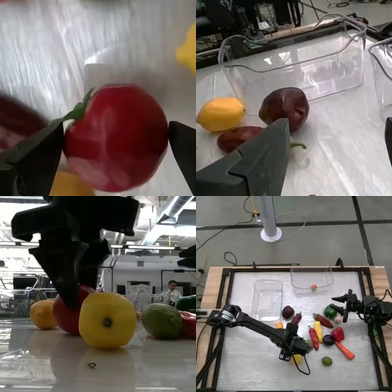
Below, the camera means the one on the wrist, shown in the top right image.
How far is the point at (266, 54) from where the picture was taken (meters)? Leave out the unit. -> 0.699
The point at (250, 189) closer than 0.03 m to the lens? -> No
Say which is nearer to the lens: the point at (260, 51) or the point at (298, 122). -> point at (298, 122)
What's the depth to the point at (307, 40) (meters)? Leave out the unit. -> 0.716
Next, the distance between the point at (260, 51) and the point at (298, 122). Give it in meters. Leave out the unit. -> 0.400
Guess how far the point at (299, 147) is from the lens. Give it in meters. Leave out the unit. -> 0.359
